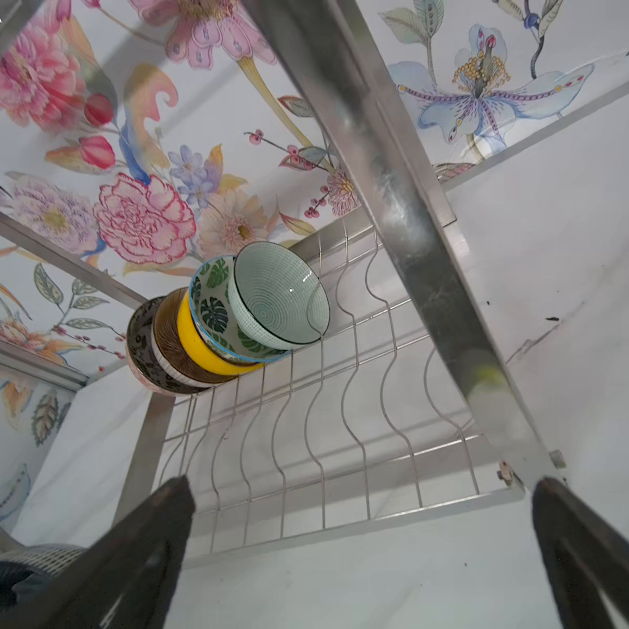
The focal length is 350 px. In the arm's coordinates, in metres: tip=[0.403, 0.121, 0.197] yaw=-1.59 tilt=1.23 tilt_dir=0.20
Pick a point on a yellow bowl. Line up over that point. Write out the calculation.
Yellow bowl: at (200, 352)
Going straight down, the gripper lands at: (515, 572)
Offset right in the image ≈ -0.221 m
Offset up in the image ≈ 0.159 m
Image right, in the arm's axes = (cos(yaw), sin(yaw)) = (cos(-1.59), sin(-1.59)) = (-0.019, -1.000)
Image up, in the arm's axes = (-sin(yaw), cos(yaw)) = (1.000, -0.019)
Move = offset right · image right + offset up · image up = -0.221 · (-0.019, -1.000) + 0.159 · (1.000, -0.019) = (0.163, 0.218) m
Goal = tip + move = (0.403, 0.121) + (0.163, 0.218) = (0.566, 0.339) m
Length of the move = √(0.163² + 0.218²) = 0.272 m
Lined up to begin with (within 0.02 m)? 0.272 ≥ 0.02, so no
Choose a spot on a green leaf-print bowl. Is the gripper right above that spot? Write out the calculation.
Green leaf-print bowl: at (214, 320)
Going straight down, the gripper lands at: (515, 572)
Offset right in the image ≈ -0.198 m
Offset up in the image ≈ 0.179 m
Image right, in the arm's axes = (cos(yaw), sin(yaw)) = (cos(-1.59), sin(-1.59)) = (-0.019, -1.000)
Image up, in the arm's axes = (-sin(yaw), cos(yaw)) = (1.000, -0.019)
Move = offset right · image right + offset up · image up = -0.198 · (-0.019, -1.000) + 0.179 · (1.000, -0.019) = (0.183, 0.195) m
Goal = tip + move = (0.403, 0.121) + (0.183, 0.195) = (0.586, 0.316) m
Length of the move = √(0.183² + 0.195²) = 0.267 m
Lined up (within 0.02 m)? 0.267 ≥ 0.02, so no
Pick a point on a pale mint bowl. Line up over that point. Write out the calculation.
Pale mint bowl: at (294, 304)
Going straight down, the gripper lands at: (515, 572)
Offset right in the image ≈ -0.157 m
Offset up in the image ≈ 0.221 m
Image right, in the arm's axes = (cos(yaw), sin(yaw)) = (cos(-1.59), sin(-1.59)) = (-0.019, -1.000)
Image up, in the arm's axes = (-sin(yaw), cos(yaw)) = (1.000, -0.019)
Move = offset right · image right + offset up · image up = -0.157 · (-0.019, -1.000) + 0.221 · (1.000, -0.019) = (0.224, 0.153) m
Goal = tip + move = (0.403, 0.121) + (0.224, 0.153) = (0.627, 0.274) m
Length of the move = √(0.224² + 0.153²) = 0.271 m
Lined up to begin with (within 0.02 m)? 0.271 ≥ 0.02, so no
